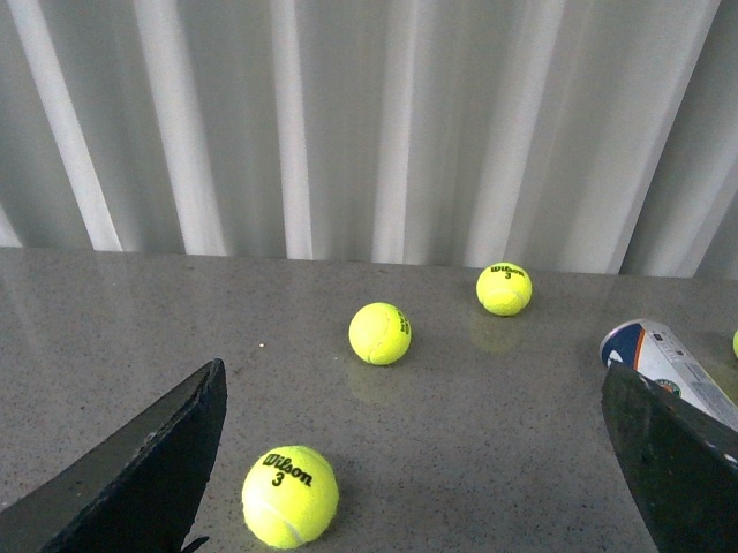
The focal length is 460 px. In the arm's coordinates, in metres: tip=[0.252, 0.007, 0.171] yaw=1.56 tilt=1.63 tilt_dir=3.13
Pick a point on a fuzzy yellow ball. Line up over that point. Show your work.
Fuzzy yellow ball: at (291, 489)
Where the gripper would land: below the image
Offset right in the image ≈ -0.054 m
Offset up in the image ≈ 0.130 m
Image right, in the arm's axes = (cos(yaw), sin(yaw)) = (cos(1.56), sin(1.56)) = (0.011, 1.000)
Image up, in the arm's axes = (-sin(yaw), cos(yaw)) = (-1.000, 0.011)
Move = offset right × image right + offset up × image up = -0.054 × (0.011, 1.000) + 0.130 × (-1.000, 0.011) = (-0.131, -0.053) m
Goal = tip + move = (0.252, 0.007) + (-0.131, -0.053) = (0.121, -0.046) m
Distance to move = √((-0.131)² + (-0.053)²) = 0.141 m
Lined up before the move (within 0.02 m)? 0.141 ≥ 0.02, so no
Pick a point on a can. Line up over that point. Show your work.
Can: at (644, 345)
Where the gripper would land: below the image
Offset right in the image ≈ 0.255 m
Offset up in the image ≈ 0.275 m
Image right, in the arm's axes = (cos(yaw), sin(yaw)) = (cos(1.56), sin(1.56)) = (0.011, 1.000)
Image up, in the arm's axes = (-sin(yaw), cos(yaw)) = (-1.000, 0.011)
Move = offset right × image right + offset up × image up = 0.255 × (0.011, 1.000) + 0.275 × (-1.000, 0.011) = (-0.272, 0.258) m
Goal = tip + move = (0.252, 0.007) + (-0.272, 0.258) = (-0.020, 0.265) m
Distance to move = √((-0.272)² + 0.258²) = 0.375 m
Lined up before the move (within 0.02 m)? 0.375 ≥ 0.02, so no
